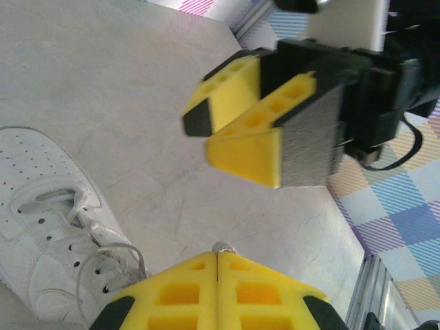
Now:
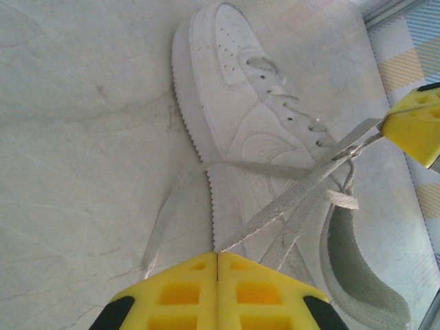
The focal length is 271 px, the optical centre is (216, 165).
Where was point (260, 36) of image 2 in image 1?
[95, 112]
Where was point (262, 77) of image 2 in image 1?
[42, 221]
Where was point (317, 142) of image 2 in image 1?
[105, 288]
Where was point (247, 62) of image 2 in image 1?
[19, 211]
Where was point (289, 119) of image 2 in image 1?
[76, 264]
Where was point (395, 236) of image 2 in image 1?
[306, 238]
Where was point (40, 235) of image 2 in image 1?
out of view
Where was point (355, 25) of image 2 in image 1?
[223, 41]
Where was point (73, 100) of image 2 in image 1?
out of view
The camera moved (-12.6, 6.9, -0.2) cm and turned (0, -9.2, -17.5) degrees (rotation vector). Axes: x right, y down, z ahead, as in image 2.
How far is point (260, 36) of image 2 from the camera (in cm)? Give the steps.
In image 1: (95, 112)
Lens distortion: small
Without the rotation = (95, 112) rotated by (0, 9.2, 17.5) degrees = (163, 89)
Parallax in x = 163 − 260 = -97 px
Pixels from centre = 163 − 216 = -53 px
Depth = (focal length × move right − pixels from centre × move ahead) / parallax = (271 × (-12.6) − (-53) × (-0.2)) / (-97) = (-3414.6 − 10.6) / (-97) = -3425.2 / (-97) = 35.3 cm
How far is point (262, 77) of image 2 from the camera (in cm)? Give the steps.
In image 1: (42, 221)
Lens distortion: small
Without the rotation = (42, 221) rotated by (0, 9.2, 17.5) degrees = (90, 172)
Parallax in x = 90 − 262 = -172 px
Pixels from centre = 90 − 216 = -126 px
Depth = (focal length × move right − pixels from centre × move ahead) / parallax = (271 × (-12.6) − (-126) × (-0.2)) / (-172) = (-3414.6 − 25.2) / (-172) = -3439.8 / (-172) = 20.0 cm
